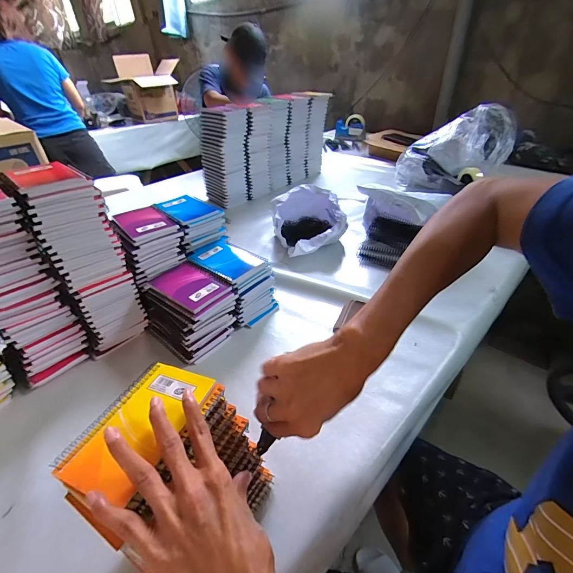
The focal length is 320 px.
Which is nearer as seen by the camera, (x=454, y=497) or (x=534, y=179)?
(x=454, y=497)

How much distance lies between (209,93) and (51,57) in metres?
1.257

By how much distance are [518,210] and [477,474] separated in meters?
0.469

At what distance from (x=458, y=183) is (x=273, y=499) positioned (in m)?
0.958

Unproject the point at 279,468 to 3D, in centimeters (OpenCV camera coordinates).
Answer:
(-0.8, 22.4, 39.2)

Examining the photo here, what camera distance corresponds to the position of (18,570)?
1.083 ft

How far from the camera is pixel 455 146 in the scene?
3.410 ft

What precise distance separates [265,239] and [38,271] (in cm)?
55.9

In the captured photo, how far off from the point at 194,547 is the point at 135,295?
16.89 inches

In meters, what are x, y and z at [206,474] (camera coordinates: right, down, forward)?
(-0.064, 0.150, 0.254)

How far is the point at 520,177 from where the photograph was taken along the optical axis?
1.248 meters

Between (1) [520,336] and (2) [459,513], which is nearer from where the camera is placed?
(2) [459,513]

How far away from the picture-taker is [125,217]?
0.618 meters

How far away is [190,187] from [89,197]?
3.495 ft

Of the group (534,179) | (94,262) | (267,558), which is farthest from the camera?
(534,179)

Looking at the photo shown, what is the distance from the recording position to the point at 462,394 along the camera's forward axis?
55.33 inches

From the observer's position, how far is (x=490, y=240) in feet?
1.095

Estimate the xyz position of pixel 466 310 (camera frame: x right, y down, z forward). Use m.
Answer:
(0.350, 0.047, 0.618)

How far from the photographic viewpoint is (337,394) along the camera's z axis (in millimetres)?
287

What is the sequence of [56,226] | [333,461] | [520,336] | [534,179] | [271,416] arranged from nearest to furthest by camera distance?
[271,416] < [333,461] < [56,226] < [534,179] < [520,336]

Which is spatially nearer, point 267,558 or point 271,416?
point 267,558

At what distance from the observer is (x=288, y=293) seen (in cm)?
67.1

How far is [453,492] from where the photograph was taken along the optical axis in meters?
0.519
